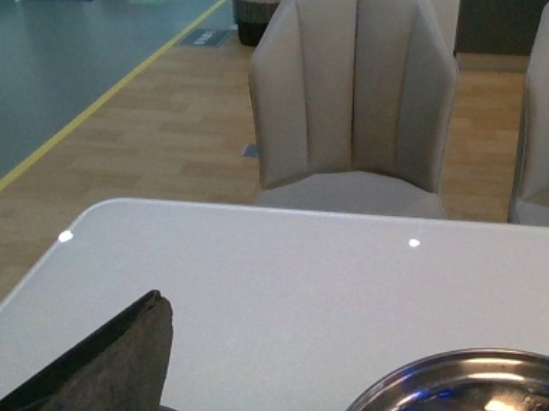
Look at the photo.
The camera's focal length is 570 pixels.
Q: Am I to the right of the pot @ (468, 363), meaning I should slide left?
A: nope
Q: How far ahead of the fingertips, along the gripper's axis, is the pot @ (468, 363)? In cm, please. Leave out the unit.
A: 19.6
Q: To have my jaws aim straight at the pot @ (468, 363), which way in my camera view: up or down?
A: down
